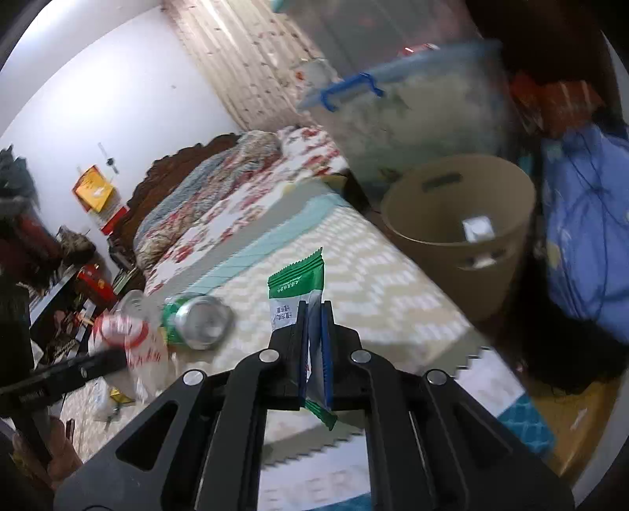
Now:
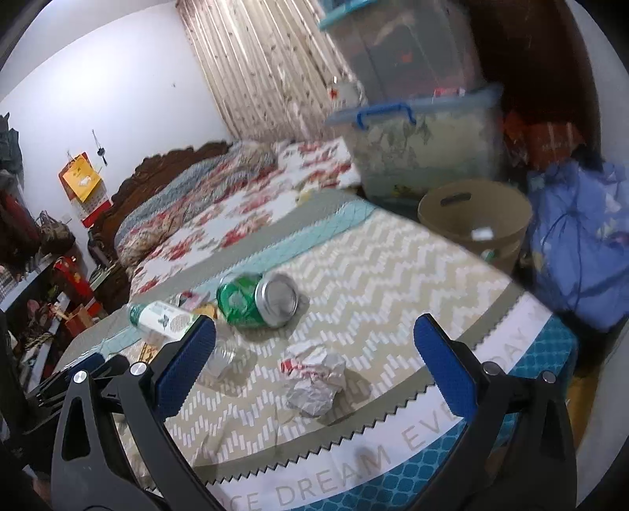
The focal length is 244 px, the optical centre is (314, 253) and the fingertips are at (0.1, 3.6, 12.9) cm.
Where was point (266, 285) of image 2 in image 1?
[185, 313]
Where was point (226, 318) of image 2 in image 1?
[166, 339]
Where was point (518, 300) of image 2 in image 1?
[476, 357]
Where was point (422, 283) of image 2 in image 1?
[346, 315]
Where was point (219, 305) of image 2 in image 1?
[164, 325]
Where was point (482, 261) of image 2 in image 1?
[435, 287]
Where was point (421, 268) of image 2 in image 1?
[351, 292]
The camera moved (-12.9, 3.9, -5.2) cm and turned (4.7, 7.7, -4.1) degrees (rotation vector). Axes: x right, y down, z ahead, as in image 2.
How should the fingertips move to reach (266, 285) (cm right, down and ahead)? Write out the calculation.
In image 1: (185, 313)
Lens distortion: too large to triangulate
Depth by eye: about 26.7 cm
Right of the camera: about -5.4 cm
Down from the camera: about 3.6 cm
Offset = (right, down, depth) - fingertips = (-5.4, 3.6, 26.7) - (0.1, 3.6, 12.9) = (-5.5, 0.0, 13.8) cm
Is that point where the fingertips would close? no
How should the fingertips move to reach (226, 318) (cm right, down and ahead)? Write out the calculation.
In image 1: (166, 339)
Lens distortion: too large to triangulate
Depth by eye: about 28.0 cm
Right of the camera: about -11.0 cm
Down from the camera: about 8.1 cm
Offset = (right, down, depth) - fingertips = (-11.0, 8.1, 28.0) - (0.1, 3.6, 12.9) = (-11.1, 4.5, 15.1) cm
Is that point where the fingertips would close? no
